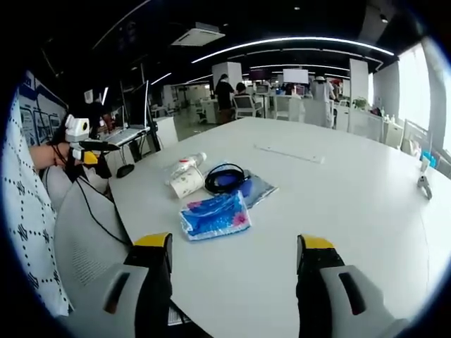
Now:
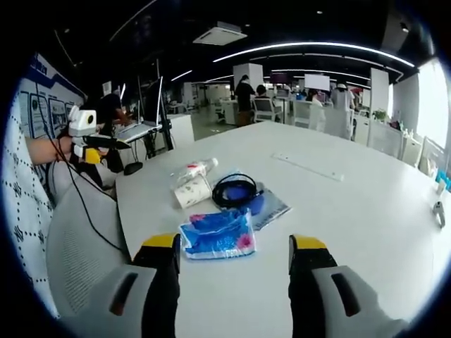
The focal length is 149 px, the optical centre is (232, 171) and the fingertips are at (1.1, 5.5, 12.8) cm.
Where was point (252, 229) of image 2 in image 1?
[245, 206]
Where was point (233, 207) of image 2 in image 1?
[225, 192]
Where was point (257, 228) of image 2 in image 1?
[249, 206]
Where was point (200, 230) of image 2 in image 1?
[199, 213]
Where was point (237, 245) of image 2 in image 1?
[233, 223]
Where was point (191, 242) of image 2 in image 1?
[192, 225]
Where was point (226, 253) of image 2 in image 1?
[224, 231]
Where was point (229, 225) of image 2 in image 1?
[224, 205]
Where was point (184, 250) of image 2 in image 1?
[187, 232]
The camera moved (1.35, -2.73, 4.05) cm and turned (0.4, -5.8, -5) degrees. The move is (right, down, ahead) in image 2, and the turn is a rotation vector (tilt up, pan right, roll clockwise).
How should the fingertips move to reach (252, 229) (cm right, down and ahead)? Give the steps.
In image 1: (245, 206)
Lens distortion: too large to triangulate
Estimated depth ≈ 28.1 cm
Right of the camera ≈ 4.0 cm
Down from the camera ≈ 11.5 cm
From the fingertips = (right, down, depth) - fingertips = (4.0, 11.5, 28.1) - (1.1, 5.5, 12.8) = (2.9, 6.0, 15.3) cm
Is that point where the fingertips would close? no
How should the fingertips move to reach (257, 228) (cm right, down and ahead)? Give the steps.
In image 1: (249, 206)
Lens distortion: too large to triangulate
Estimated depth ≈ 27.5 cm
Right of the camera ≈ 4.9 cm
Down from the camera ≈ 11.1 cm
From the fingertips = (right, down, depth) - fingertips = (4.9, 11.1, 27.5) - (1.1, 5.5, 12.8) = (3.8, 5.6, 14.7) cm
Is that point where the fingertips would close? no
